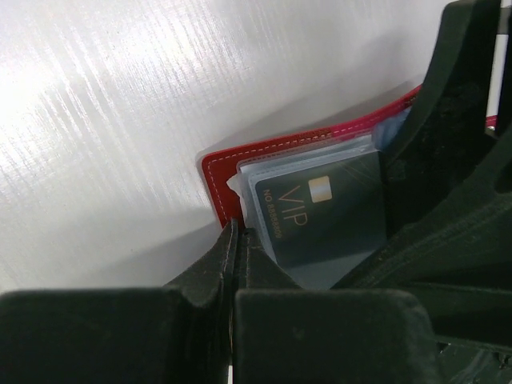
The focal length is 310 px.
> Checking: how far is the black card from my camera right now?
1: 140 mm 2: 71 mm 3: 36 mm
1: 140 mm
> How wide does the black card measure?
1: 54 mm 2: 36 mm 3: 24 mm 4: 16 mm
1: 54 mm
